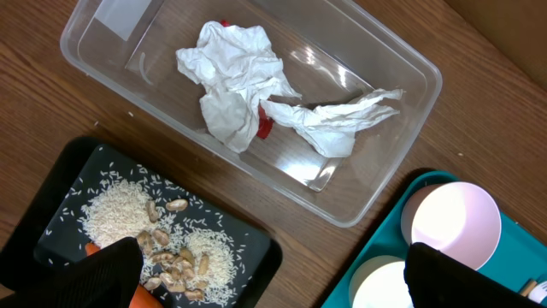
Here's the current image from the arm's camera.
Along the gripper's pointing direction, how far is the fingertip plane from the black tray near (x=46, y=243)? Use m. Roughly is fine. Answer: 0.18
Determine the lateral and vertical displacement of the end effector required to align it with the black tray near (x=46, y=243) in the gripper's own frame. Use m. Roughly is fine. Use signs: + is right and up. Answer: (-0.27, -0.17)
